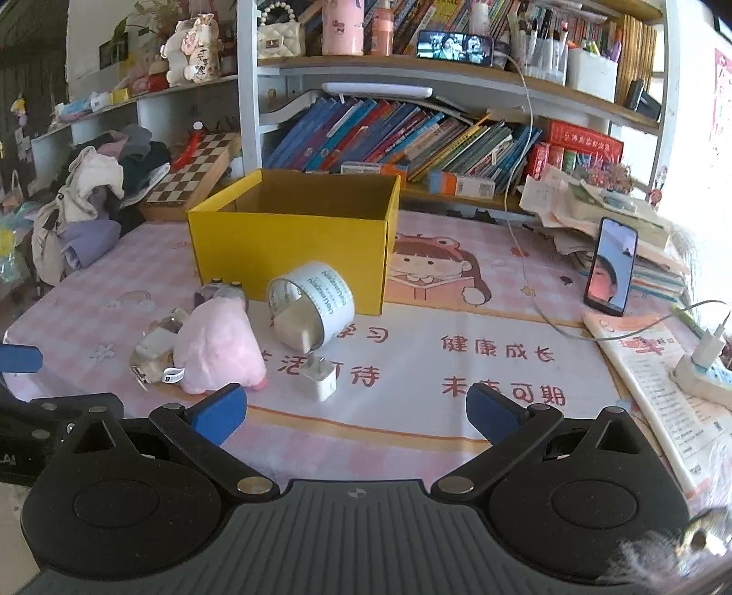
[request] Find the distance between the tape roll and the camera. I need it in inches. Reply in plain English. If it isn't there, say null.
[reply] 12.0 in.
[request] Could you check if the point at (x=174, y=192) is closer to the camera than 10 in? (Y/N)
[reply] N.
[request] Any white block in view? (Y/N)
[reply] Y.
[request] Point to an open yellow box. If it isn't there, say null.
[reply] (x=293, y=238)
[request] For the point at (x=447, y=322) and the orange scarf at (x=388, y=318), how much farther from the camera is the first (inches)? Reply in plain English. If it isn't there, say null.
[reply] null
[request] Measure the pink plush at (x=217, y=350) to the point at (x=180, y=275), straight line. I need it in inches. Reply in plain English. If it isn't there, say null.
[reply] It's about 10.7 in.
